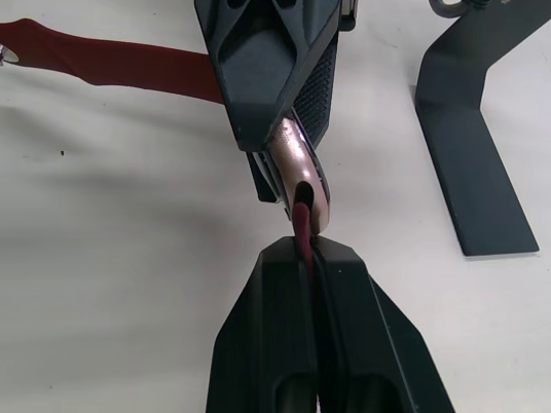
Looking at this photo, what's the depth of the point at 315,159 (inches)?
3.6 in
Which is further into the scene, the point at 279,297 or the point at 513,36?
the point at 513,36
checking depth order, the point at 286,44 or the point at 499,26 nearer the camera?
the point at 286,44
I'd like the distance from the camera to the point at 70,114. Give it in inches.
6.0 in
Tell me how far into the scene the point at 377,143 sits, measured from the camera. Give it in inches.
8.6 in
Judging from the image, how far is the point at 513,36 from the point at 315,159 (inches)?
7.9 in
